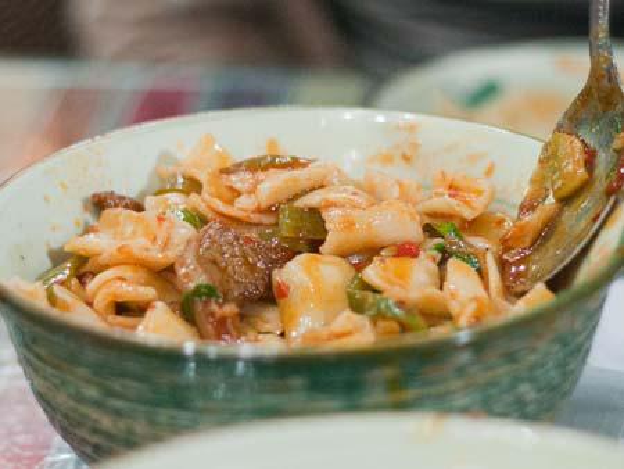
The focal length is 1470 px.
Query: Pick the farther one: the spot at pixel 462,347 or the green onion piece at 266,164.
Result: The green onion piece at 266,164
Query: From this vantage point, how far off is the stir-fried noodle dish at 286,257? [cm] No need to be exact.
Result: 44 cm
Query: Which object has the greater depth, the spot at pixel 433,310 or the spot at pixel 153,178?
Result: The spot at pixel 153,178
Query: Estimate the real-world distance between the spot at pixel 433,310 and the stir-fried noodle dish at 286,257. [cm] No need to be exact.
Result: 5 cm
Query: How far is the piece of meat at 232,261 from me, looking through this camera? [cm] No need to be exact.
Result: 42 cm
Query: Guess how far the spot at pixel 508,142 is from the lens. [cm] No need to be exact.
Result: 47 cm
